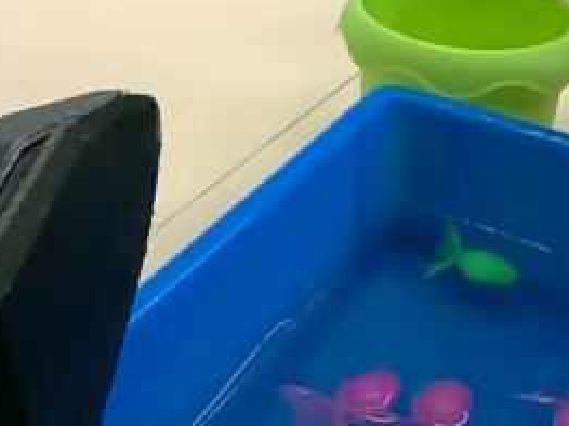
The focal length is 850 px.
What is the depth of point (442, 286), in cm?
34.1
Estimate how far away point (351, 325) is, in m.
0.317
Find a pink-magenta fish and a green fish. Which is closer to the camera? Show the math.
Pink-magenta fish: at (364, 394), depth ≈ 28.1 cm
Green fish: at (483, 269), depth ≈ 34.4 cm
Comparison: 28.1 < 34.4
Closer to the camera: pink-magenta fish
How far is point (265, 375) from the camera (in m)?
0.289
